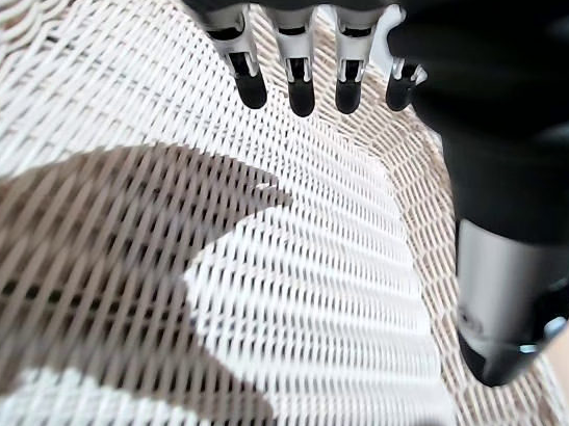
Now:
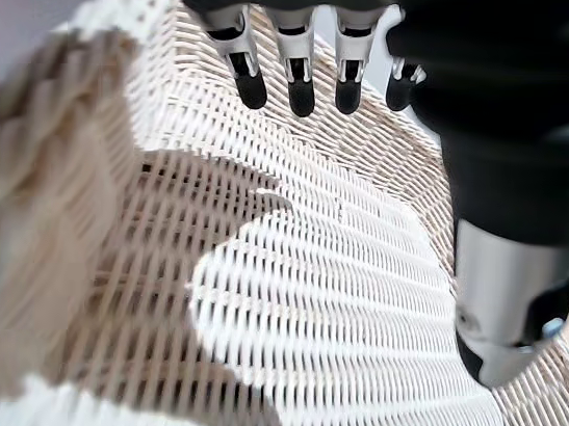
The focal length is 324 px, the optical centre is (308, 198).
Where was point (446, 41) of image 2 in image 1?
on the gripper
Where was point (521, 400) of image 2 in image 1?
hidden
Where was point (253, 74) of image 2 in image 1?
on the gripper
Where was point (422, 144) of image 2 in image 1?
hidden
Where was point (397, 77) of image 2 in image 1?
on the gripper
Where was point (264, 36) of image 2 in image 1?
out of view
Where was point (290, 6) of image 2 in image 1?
on the gripper
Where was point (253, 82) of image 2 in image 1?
on the gripper
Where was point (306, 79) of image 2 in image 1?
on the gripper
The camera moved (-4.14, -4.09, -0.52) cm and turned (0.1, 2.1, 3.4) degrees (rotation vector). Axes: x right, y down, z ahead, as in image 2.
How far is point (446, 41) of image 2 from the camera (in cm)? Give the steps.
Match in image 1: it moves with the camera, so can't triangulate
Estimated depth ≈ 5.1 cm
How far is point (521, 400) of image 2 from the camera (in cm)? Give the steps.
Match in image 1: hidden, so can't triangulate
Estimated depth ≈ 23.4 cm
